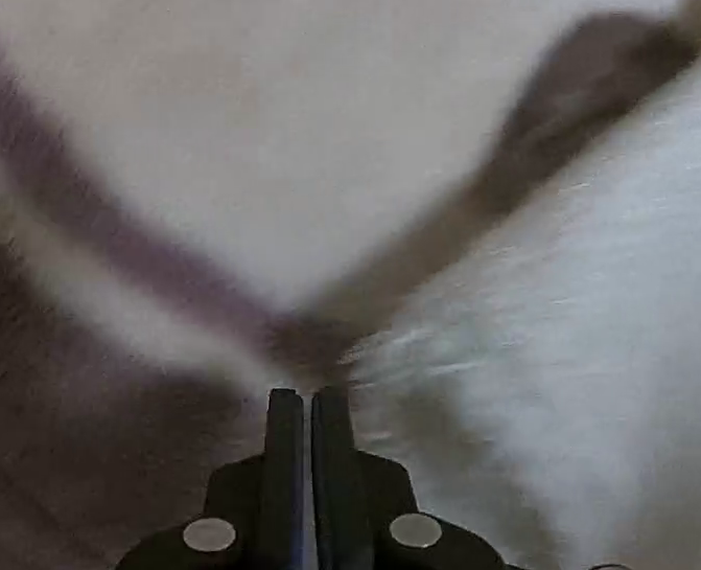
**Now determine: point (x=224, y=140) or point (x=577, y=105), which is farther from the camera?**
Point (x=577, y=105).

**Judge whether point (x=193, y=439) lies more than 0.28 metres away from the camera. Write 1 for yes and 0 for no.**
0

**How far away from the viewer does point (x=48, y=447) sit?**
~0.13 metres.

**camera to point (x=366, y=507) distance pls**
~0.08 metres.

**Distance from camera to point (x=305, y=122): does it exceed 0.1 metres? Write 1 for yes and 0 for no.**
1

